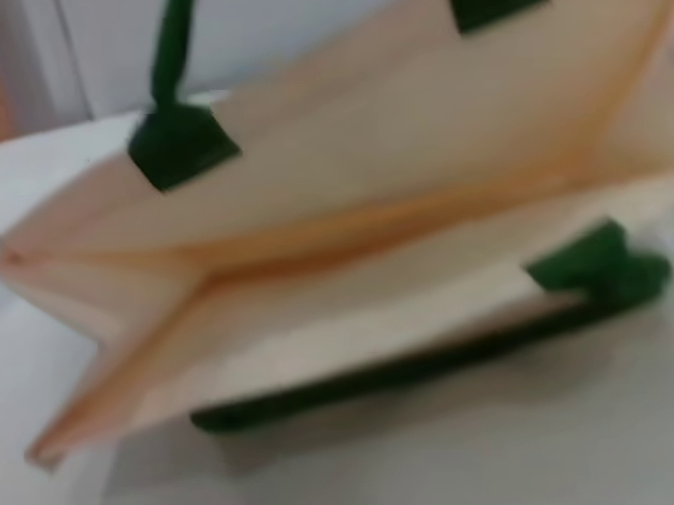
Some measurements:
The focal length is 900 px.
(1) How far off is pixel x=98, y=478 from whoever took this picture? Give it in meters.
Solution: 0.450 metres or so.
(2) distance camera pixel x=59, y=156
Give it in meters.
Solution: Pixel x=59, y=156 sits about 0.808 metres away.
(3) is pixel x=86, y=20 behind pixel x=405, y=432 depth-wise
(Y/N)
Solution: Y
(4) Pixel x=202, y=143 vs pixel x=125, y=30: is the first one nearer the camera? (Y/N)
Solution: Y
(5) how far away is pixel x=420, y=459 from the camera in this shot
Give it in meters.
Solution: Maybe 0.430 metres.
